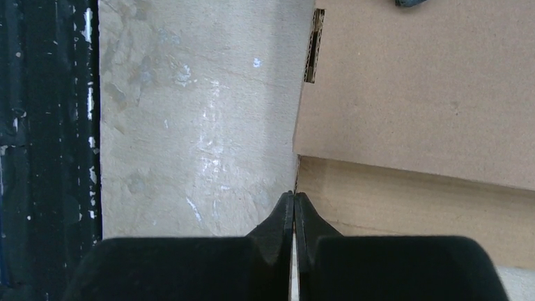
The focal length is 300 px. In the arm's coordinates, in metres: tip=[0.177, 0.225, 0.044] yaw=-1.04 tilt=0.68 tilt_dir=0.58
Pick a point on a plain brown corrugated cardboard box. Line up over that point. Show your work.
Plain brown corrugated cardboard box: pixel (446, 95)
Where the gripper would land: (297, 175)
Gap right in the image ≈ 0.062 m
Gap up in the image ≈ 0.047 m
Image right, in the arm's axes = (cos(yaw), sin(yaw)) = (cos(-1.04), sin(-1.04)) = (0.506, -0.862)
Image up, in the arm's axes = (-sin(yaw), cos(yaw)) = (0.862, 0.506)
Move = gap right · image right + gap up · image up = 0.062 · (0.506, -0.862) + 0.047 · (0.862, 0.506) = (0.072, -0.030) m
Goal = tip + move = (0.177, 0.225) + (0.072, -0.030) = (0.249, 0.195) m
Length of the move = √(0.072² + (-0.030)²) = 0.078 m
Already lined up (within 0.02 m)? 0.078 ≥ 0.02, so no
